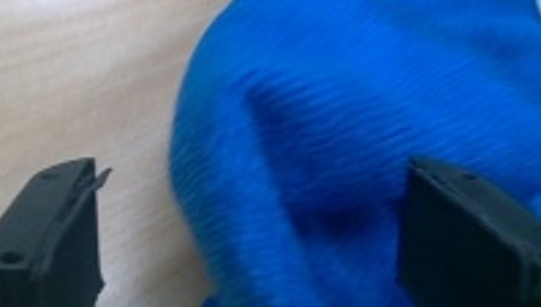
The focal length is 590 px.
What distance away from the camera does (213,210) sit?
9.7cm

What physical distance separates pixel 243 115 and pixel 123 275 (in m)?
0.057

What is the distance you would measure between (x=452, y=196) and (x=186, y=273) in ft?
0.241

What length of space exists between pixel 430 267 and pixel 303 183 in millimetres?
34

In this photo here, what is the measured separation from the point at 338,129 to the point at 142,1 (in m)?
0.095

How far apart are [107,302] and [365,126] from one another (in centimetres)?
7.0

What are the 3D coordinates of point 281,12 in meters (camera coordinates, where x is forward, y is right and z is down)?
(0.140, 0.002, -0.033)

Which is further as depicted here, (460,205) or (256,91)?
(256,91)

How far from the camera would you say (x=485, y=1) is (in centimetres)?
22.3

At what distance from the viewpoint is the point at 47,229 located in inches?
2.90

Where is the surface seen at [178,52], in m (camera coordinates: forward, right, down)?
(0.182, -0.029, -0.031)

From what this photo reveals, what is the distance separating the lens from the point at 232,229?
9.6 cm

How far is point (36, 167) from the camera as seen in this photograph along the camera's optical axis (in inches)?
5.74

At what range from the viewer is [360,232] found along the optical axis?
0.133 meters

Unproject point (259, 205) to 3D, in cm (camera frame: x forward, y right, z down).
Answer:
(9.7, -0.2, 0.8)

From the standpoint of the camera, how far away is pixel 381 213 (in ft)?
0.441

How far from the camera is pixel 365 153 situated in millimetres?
124

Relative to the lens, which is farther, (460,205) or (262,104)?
(262,104)

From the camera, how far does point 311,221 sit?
0.126 metres

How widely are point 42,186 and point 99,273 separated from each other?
2.0cm
